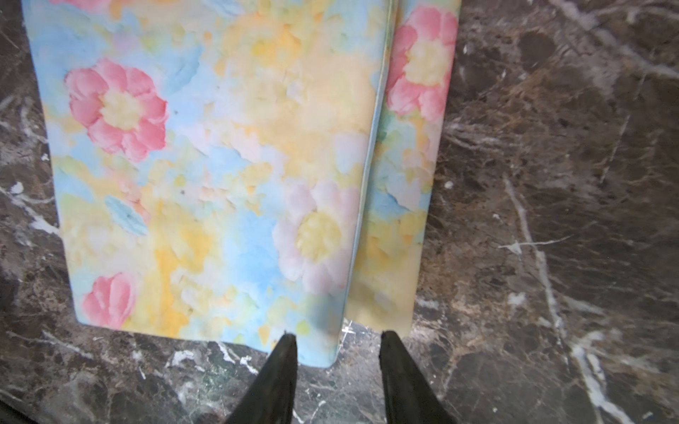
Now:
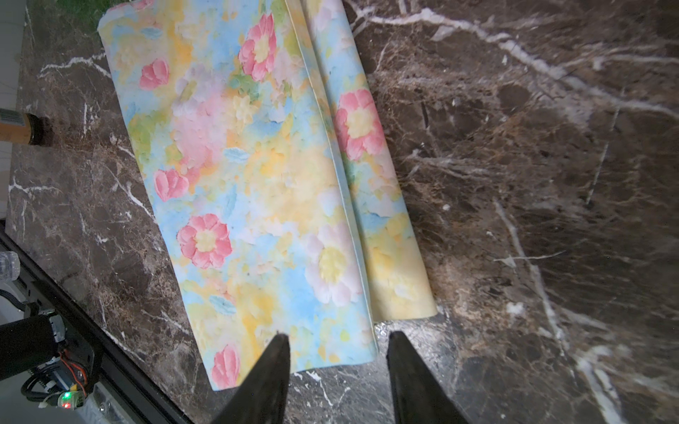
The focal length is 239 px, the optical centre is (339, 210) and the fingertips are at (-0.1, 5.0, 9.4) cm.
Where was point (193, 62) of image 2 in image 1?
out of view
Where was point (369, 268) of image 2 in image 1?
[357, 258]
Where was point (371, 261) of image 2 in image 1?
[363, 251]
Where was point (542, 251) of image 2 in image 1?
[550, 236]
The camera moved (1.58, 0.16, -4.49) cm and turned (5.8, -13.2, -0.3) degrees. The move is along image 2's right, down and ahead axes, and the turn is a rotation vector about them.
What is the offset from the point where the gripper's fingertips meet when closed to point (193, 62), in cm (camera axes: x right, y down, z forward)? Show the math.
Same point in image 1: out of view, so can't triangulate
Estimated depth ≈ 21.0 cm
Right of the camera ≈ -13.0 cm
Down from the camera ≈ -12.3 cm
From the fingertips = (right, down, depth) - fingertips = (-13.0, -12.3, 21.0) - (-0.1, 5.0, 9.4) = (-12.9, -17.3, 11.6) cm
Would closing now pinch that exact spot? no
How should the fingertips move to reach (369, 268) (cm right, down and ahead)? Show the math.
Same point in image 1: (357, 258)
Lens distortion: small
With the camera's turn undone = (357, 258) rotated by (-5.8, 13.2, 0.3) degrees = (415, 287)
Shift in x = 415 - 369 = 46 px
Pixels from centre = 415 - 339 = 76 px
Depth = (focal length × move right - pixels from centre × move ahead) / shift = (239 × 1.58 - 76 × (-4.49)) / 46 = (377.62 - (-341.24)) / 46 = 718.86 / 46 = 15.6 cm
Right of the camera ≈ 1.9 cm
Down from the camera ≈ 3.6 cm
From the fingertips = (right, down, depth) - fingertips = (1.9, 3.6, 15.6) - (-0.1, 5.0, 9.4) = (2.0, -1.4, 6.2) cm
Would closing now pinch that exact spot? no
